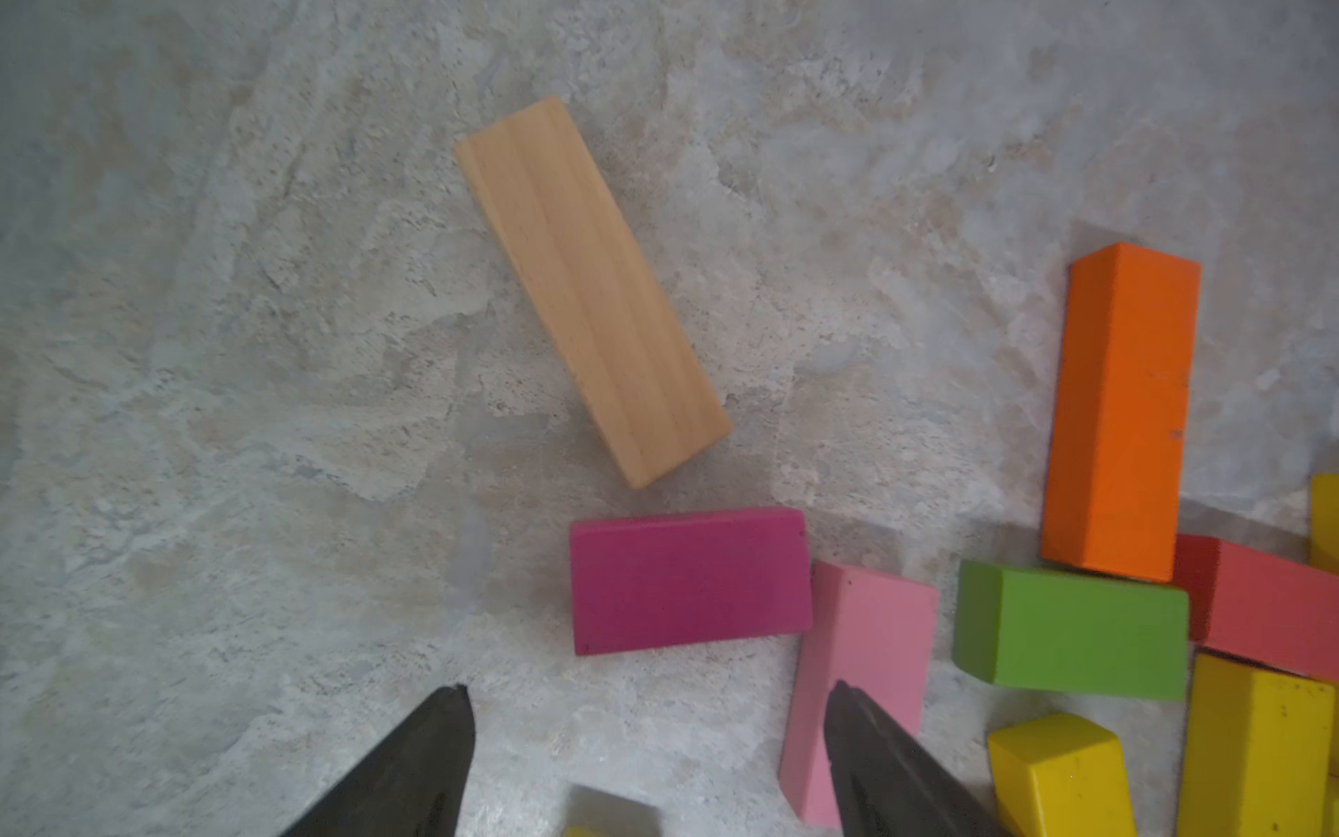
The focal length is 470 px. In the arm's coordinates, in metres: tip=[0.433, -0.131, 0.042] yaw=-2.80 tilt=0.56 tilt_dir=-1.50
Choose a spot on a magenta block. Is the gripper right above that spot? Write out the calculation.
Magenta block: pixel (687, 579)
Spot straight below the gripper: (635, 655)
Gap right in the picture ≈ 0.011 m
Gap up in the picture ≈ 0.019 m
Picture right, in the arm's axes = (cos(yaw), sin(yaw)) = (cos(-2.80), sin(-2.80)) = (-0.942, -0.335)
Picture up, in the arm's axes = (-sin(yaw), cos(yaw)) = (0.335, -0.942)
Move = gap right * picture right + gap up * picture up = 0.011 * (-0.942, -0.335) + 0.019 * (0.335, -0.942) = (-0.004, -0.022) m
Target = tip + move = (0.433, -0.131) + (-0.004, -0.022) = (0.429, -0.153) m
Length of the move = sqrt((-0.004)^2 + (-0.022)^2) = 0.022 m
Lined up (within 0.02 m)? 0.022 >= 0.02, so no
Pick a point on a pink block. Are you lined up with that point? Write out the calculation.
Pink block: pixel (863, 638)
Spot straight below the gripper: (635, 655)
Gap right in the picture ≈ 0.054 m
Gap up in the picture ≈ 0.005 m
Picture right, in the arm's axes = (cos(yaw), sin(yaw)) = (cos(-2.80), sin(-2.80)) = (-0.942, -0.335)
Picture up, in the arm's axes = (-sin(yaw), cos(yaw)) = (0.335, -0.942)
Move = gap right * picture right + gap up * picture up = 0.054 * (-0.942, -0.335) + 0.005 * (0.335, -0.942) = (-0.049, -0.023) m
Target = tip + move = (0.433, -0.131) + (-0.049, -0.023) = (0.384, -0.154) m
Length of the move = sqrt((-0.049)^2 + (-0.023)^2) = 0.054 m
Lined up (within 0.02 m)? 0.054 >= 0.02, so no
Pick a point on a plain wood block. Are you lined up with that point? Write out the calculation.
Plain wood block: pixel (591, 289)
Spot straight below the gripper: (635, 655)
Gap right in the picture ≈ -0.012 m
Gap up in the picture ≈ 0.084 m
Picture right, in the arm's axes = (cos(yaw), sin(yaw)) = (cos(-2.80), sin(-2.80)) = (-0.942, -0.335)
Picture up, in the arm's axes = (-sin(yaw), cos(yaw)) = (0.335, -0.942)
Move = gap right * picture right + gap up * picture up = -0.012 * (-0.942, -0.335) + 0.084 * (0.335, -0.942) = (0.039, -0.075) m
Target = tip + move = (0.433, -0.131) + (0.039, -0.075) = (0.472, -0.206) m
Length of the move = sqrt(0.039^2 + (-0.075)^2) = 0.085 m
Lined up (within 0.02 m)? 0.085 >= 0.02, so no
